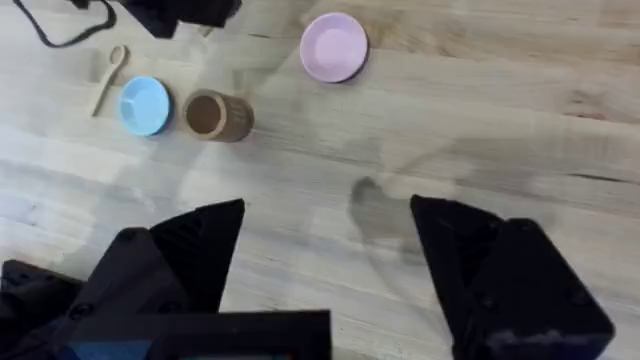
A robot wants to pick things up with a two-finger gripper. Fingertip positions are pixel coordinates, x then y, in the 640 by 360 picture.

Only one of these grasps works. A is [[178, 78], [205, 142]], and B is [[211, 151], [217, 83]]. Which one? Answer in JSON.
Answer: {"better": "B", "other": "slips"}

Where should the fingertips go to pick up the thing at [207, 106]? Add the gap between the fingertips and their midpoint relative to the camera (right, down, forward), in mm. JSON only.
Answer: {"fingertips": [[212, 150], [225, 85]], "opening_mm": 78, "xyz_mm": [-126, -67, 435]}

